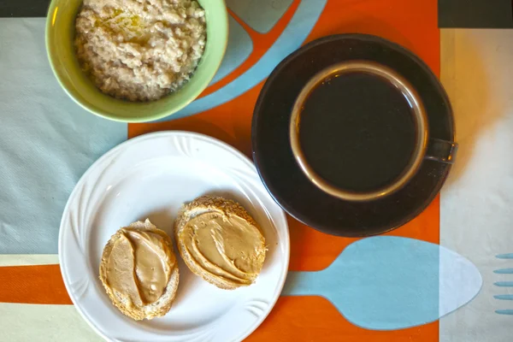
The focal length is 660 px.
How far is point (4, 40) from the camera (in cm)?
51.5
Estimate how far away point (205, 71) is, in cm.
46.0
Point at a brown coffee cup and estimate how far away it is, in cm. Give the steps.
Position in the image: (417, 117)
Opposite edges: (292, 109), (455, 155)
Apparent span = sqrt((455 - 292)^2 + (155 - 109)^2) = 169 px
True span: about 11.7 cm
Depth = focal length * true span / apparent span = 660 * 11.7 / 169 = 45.7 cm
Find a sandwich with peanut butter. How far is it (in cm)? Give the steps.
Position in the image: (140, 271)
Opposite edges: (134, 222), (146, 318)
Apparent span = sqrt((146 - 134)^2 + (318 - 222)^2) = 97 px
True span: about 7.2 cm
Depth = focal length * true span / apparent span = 660 * 7.2 / 97 = 49.0 cm
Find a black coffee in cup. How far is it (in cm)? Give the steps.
Position in the image: (357, 131)
Opposite edges: (323, 80), (392, 182)
Apparent span = sqrt((392 - 323)^2 + (182 - 80)^2) = 123 px
True span: about 8.7 cm
Depth = focal length * true span / apparent span = 660 * 8.7 / 123 = 46.7 cm
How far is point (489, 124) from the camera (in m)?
0.520
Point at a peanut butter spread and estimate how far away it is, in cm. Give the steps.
Position in the image: (225, 245)
Opposite edges: (185, 224), (261, 266)
Apparent span = sqrt((261 - 185)^2 + (266 - 224)^2) = 87 px
True span: about 6.4 cm
Depth = focal length * true span / apparent span = 660 * 6.4 / 87 = 48.6 cm
